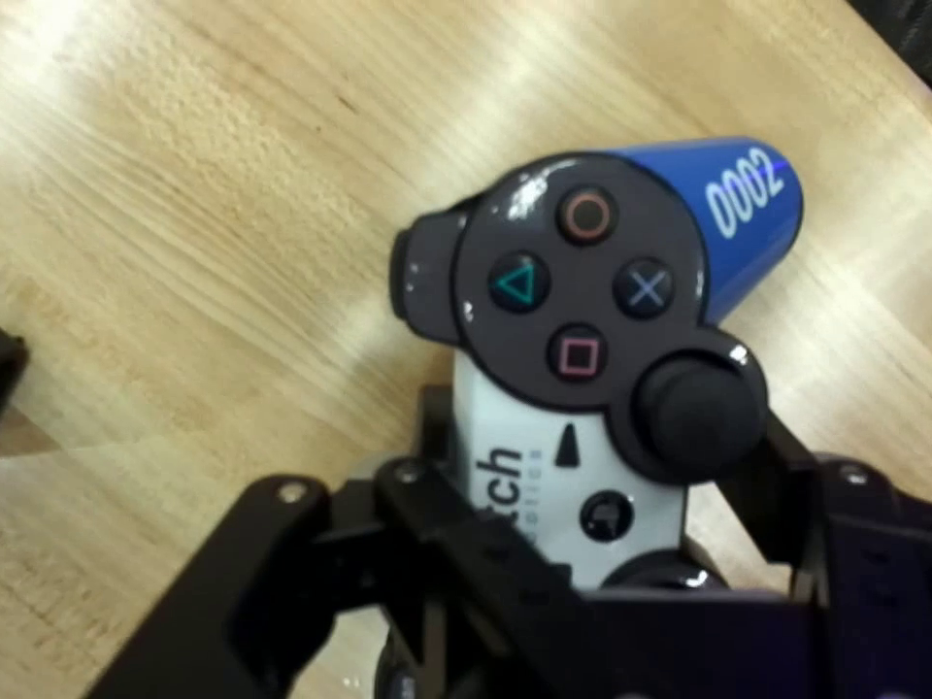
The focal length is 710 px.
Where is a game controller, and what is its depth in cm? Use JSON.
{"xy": [575, 275], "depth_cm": 12.9}
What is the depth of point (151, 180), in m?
0.194
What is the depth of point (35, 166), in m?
0.193
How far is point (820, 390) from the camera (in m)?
0.204
